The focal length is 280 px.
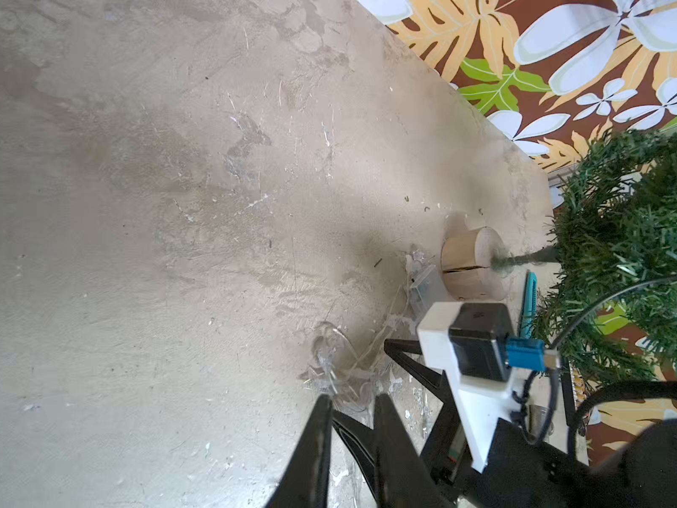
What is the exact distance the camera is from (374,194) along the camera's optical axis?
1.093ft

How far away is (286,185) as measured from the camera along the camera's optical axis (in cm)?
26.8

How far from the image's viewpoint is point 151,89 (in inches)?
8.54

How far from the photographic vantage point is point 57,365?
166 millimetres

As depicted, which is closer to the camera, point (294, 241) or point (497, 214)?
point (294, 241)

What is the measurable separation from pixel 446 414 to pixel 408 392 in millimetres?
123

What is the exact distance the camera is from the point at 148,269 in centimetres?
19.7

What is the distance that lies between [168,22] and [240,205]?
146 millimetres

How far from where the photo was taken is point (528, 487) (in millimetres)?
165

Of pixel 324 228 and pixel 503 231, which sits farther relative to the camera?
pixel 503 231

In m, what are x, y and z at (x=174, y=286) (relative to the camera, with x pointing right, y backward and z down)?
(-0.113, -0.204, 0.021)

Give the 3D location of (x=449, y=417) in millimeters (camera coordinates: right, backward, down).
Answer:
(76, -192, 105)

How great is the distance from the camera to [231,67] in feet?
0.843

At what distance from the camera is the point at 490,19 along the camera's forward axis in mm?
405

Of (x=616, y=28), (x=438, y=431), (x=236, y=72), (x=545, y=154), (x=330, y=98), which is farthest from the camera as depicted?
(x=545, y=154)

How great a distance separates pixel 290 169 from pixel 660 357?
0.363 meters
